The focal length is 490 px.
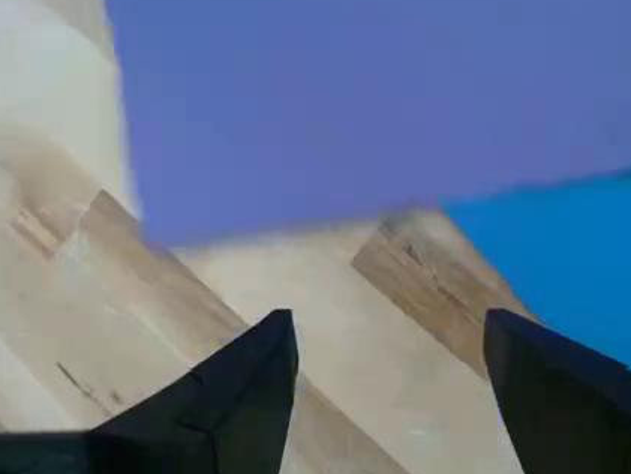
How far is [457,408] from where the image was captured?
0.592ft

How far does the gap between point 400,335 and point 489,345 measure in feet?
0.296

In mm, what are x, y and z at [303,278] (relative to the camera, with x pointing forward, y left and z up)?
(201, 4, -17)

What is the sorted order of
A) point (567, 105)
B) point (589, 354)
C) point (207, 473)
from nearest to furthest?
point (207, 473), point (589, 354), point (567, 105)

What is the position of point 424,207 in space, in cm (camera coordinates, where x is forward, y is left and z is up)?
(18.7, -4.3, 1.1)

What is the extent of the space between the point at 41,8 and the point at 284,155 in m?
0.147

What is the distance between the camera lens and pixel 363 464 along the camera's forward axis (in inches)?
7.46

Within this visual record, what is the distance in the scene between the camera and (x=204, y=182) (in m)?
0.215

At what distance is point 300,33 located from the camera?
0.672 ft

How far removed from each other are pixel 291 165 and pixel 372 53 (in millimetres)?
56

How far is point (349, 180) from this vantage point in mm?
196

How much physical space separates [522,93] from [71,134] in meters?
0.200

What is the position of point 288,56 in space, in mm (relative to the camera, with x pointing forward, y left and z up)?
(206, 11, 76)

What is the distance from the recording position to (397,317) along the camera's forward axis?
189mm

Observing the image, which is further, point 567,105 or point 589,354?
point 567,105

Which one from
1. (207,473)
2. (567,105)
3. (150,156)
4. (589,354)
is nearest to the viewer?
(207,473)

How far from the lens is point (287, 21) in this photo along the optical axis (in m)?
0.207

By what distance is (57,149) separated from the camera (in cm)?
23.8

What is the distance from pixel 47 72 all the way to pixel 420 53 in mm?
177

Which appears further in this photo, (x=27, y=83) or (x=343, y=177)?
(x=27, y=83)

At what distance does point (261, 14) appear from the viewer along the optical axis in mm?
211

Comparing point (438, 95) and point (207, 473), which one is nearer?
point (207, 473)

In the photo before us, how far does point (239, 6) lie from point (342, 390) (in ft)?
0.554
